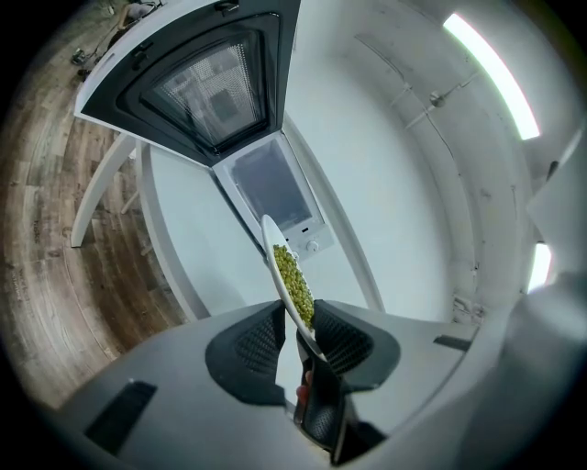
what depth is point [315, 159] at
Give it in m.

Somewhere near 1.34 meters.

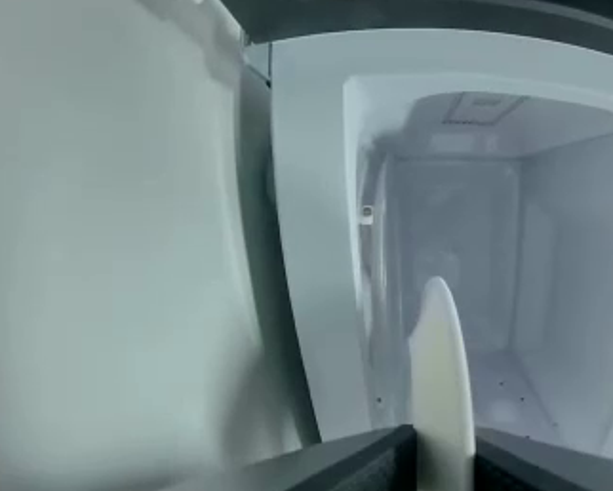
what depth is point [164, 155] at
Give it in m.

Somewhere near 0.09 meters.

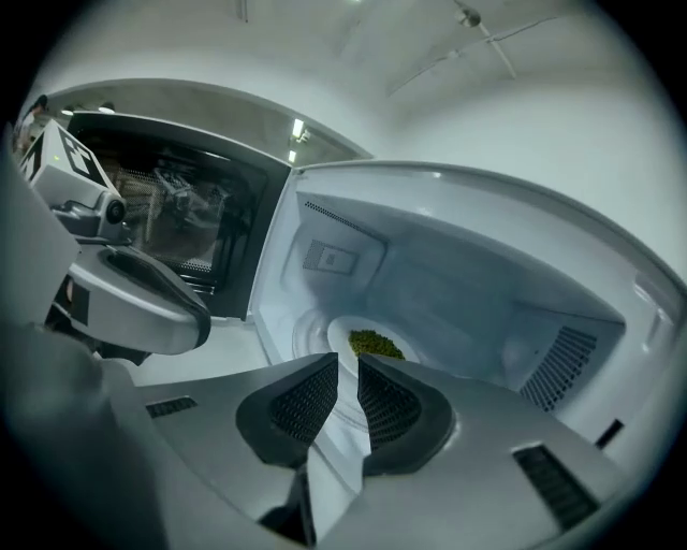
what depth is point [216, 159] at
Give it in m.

Somewhere near 0.14 meters.

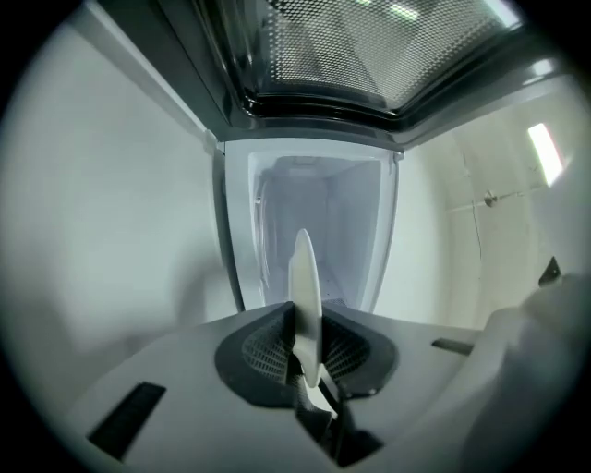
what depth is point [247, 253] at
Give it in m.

Somewhere near 0.18 meters.

